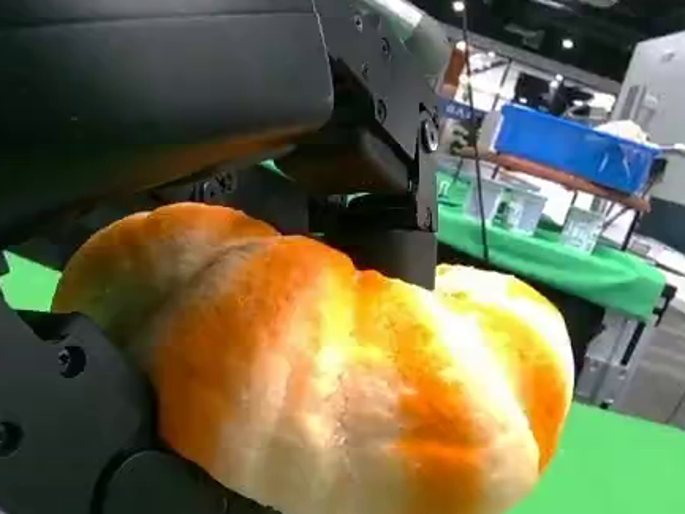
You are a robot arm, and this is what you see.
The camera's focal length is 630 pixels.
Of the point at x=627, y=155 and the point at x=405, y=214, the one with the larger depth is the point at x=627, y=155.
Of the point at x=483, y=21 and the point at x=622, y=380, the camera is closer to the point at x=622, y=380.
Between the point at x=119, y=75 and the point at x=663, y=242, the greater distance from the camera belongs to the point at x=663, y=242.
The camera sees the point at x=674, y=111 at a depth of 1.304 m.
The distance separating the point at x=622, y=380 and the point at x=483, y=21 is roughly 4.695 m.
